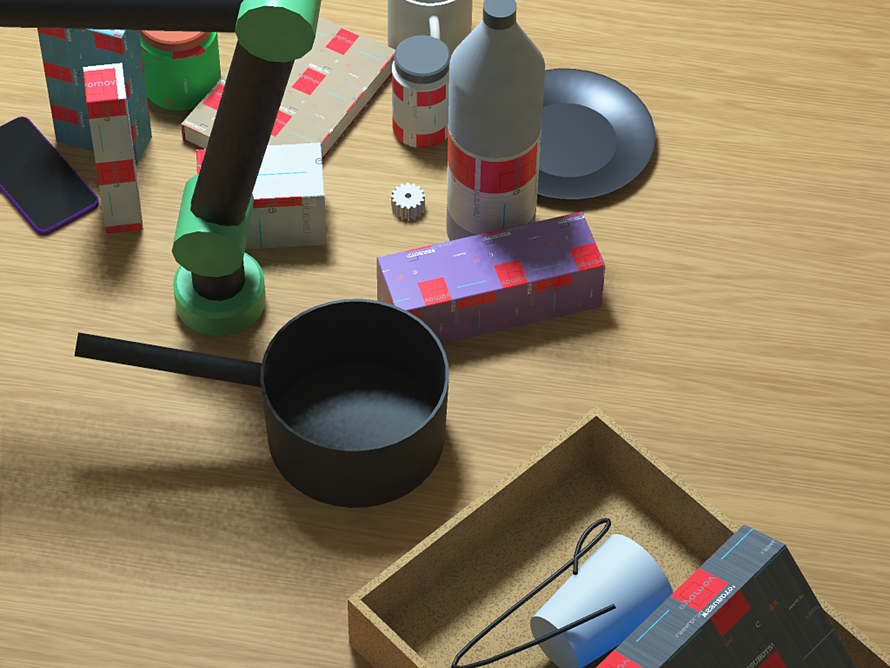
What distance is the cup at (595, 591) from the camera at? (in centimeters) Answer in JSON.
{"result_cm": 212}

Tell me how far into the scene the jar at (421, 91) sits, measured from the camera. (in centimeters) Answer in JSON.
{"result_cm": 245}

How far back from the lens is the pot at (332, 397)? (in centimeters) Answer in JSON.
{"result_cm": 233}

